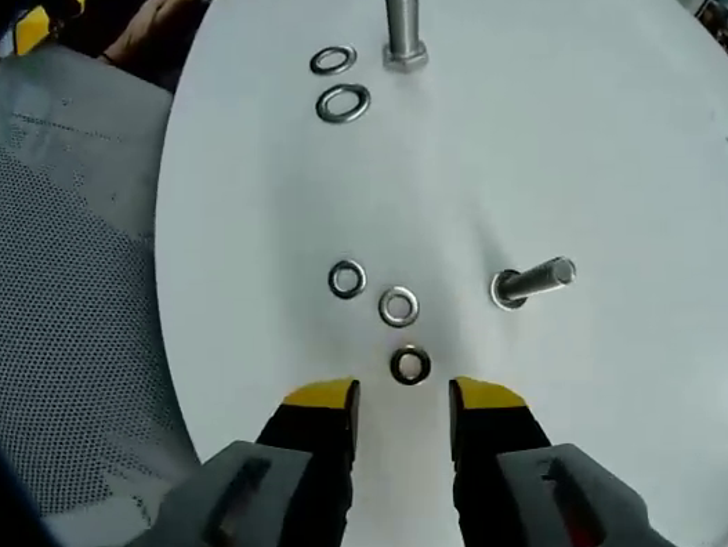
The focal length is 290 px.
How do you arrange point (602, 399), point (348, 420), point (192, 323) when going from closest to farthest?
point (348, 420) → point (602, 399) → point (192, 323)

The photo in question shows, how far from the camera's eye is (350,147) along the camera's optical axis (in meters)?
0.16

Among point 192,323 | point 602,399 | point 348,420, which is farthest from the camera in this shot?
point 192,323

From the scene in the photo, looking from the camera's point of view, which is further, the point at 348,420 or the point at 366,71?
the point at 366,71

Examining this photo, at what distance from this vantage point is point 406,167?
0.15 m

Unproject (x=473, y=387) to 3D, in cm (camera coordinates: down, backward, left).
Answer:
(4.2, -9.5, -3.9)

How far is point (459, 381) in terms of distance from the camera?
0.10 meters

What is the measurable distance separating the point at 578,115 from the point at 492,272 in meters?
0.14

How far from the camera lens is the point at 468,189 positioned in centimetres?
14.5

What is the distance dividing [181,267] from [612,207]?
281mm

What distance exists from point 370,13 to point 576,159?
21.7 cm

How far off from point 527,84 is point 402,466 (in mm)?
253

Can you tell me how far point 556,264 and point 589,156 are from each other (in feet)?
0.41

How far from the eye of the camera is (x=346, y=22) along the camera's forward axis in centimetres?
18.7

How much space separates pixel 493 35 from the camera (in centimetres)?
16.2

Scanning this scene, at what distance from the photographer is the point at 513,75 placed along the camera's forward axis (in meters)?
0.15

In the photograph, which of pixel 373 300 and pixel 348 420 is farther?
pixel 373 300

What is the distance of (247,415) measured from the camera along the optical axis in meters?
0.15

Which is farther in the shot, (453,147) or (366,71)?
(366,71)

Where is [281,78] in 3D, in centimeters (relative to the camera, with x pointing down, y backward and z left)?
(-15.0, -18.4, 6.9)

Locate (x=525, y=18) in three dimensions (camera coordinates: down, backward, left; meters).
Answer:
(-0.238, -0.161, -0.146)

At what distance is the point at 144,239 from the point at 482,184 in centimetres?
25.6

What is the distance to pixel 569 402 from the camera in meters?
0.12
